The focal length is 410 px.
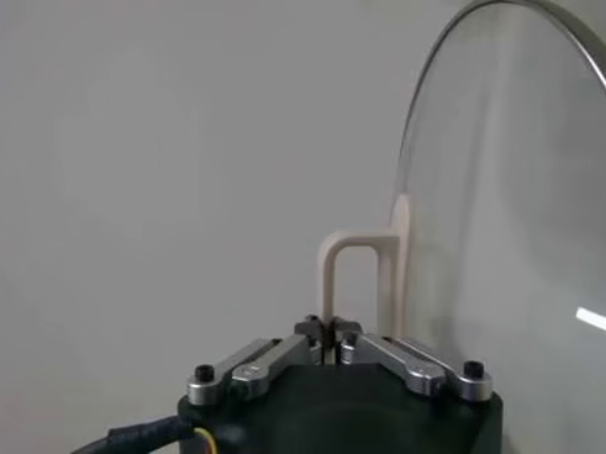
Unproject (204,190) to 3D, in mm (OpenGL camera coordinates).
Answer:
(-131, 48, -540)

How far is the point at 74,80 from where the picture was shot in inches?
21.30

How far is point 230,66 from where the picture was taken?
0.536 m

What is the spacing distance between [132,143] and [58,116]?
108 millimetres

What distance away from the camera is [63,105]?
0.541 m

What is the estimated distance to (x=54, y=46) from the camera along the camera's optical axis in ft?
1.770

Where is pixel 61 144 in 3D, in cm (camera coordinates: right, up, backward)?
(-32.3, 10.9, -54.0)

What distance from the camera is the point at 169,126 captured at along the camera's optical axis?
1.760 feet

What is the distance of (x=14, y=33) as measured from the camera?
1.757ft

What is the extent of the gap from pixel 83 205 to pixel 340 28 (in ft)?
1.363

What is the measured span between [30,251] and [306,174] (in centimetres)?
38.8

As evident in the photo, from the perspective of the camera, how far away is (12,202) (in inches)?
21.36

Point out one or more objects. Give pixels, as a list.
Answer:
- lid [548,260]

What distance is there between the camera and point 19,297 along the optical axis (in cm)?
54.9

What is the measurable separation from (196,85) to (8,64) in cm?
25.7
